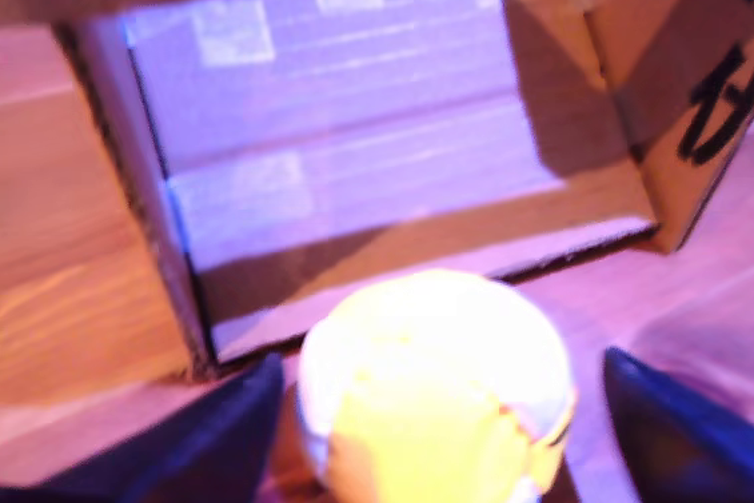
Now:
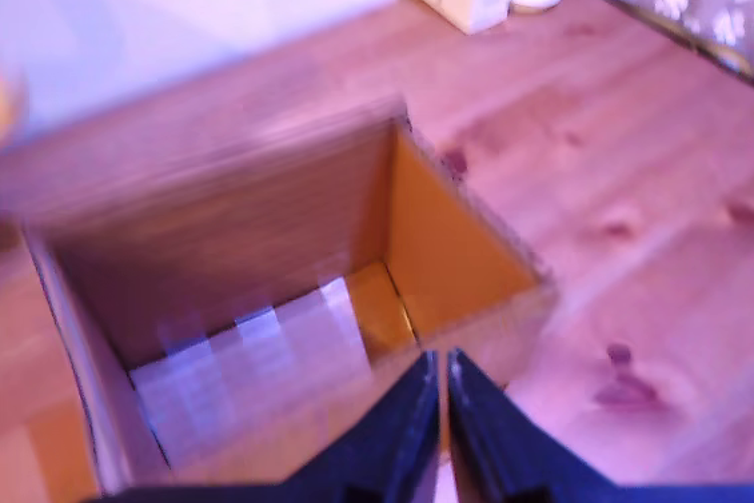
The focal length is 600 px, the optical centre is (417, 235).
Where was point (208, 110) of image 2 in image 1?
out of view
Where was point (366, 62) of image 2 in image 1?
out of view
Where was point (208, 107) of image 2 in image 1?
out of view
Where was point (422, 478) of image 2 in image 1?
on the gripper
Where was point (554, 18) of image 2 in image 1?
out of view
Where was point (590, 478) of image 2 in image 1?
on the gripper
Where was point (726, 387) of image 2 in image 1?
out of view
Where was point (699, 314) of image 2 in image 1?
out of view
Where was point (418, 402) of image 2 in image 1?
on the gripper
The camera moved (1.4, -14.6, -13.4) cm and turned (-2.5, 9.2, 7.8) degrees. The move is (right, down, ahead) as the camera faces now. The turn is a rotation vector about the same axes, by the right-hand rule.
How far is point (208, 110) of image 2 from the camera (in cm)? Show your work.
Match in image 1: out of view, so can't triangulate
Depth by eye ≈ 49.9 cm
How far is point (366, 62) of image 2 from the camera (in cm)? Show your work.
Match in image 1: out of view, so can't triangulate
Depth by eye ≈ 55.3 cm
